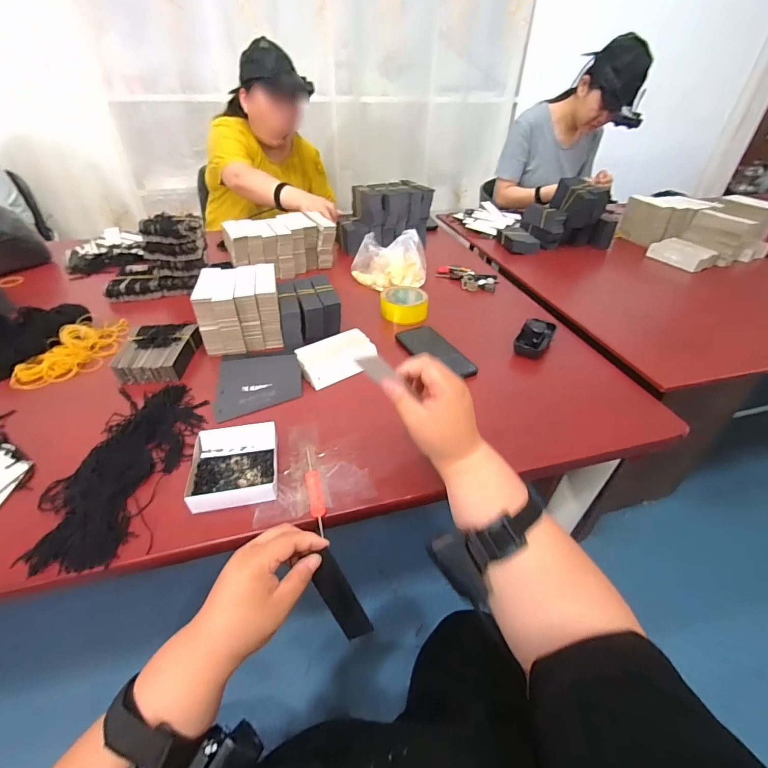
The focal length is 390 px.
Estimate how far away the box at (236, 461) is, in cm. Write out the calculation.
Endpoints: (187, 478), (277, 478)
Actual span ≈ 11.2 cm
Apparent span = 277 - 187 = 90 px
Distance from the camera = focal length * actual span / apparent span = 390 * 11.2 / 90 = 48.5 cm
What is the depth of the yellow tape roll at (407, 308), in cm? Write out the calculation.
Endpoints: (379, 305), (428, 305)
Actual span ≈ 10.2 cm
Apparent span = 428 - 379 = 49 px
Distance from the camera = focal length * actual span / apparent span = 390 * 10.2 / 49 = 81.2 cm
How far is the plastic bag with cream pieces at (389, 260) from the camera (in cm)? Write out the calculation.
Endpoints: (351, 264), (426, 264)
Actual span ≈ 17.4 cm
Apparent span = 426 - 351 = 75 px
Distance from the camera = focal length * actual span / apparent span = 390 * 17.4 / 75 = 90.5 cm
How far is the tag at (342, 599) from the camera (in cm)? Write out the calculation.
Endpoints: (321, 550), (368, 634)
Actual span ≈ 10.0 cm
Apparent span = sqrt((368 - 321)^2 + (634 - 550)^2) = 96 px
Distance from the camera = focal length * actual span / apparent span = 390 * 10.0 / 96 = 40.6 cm
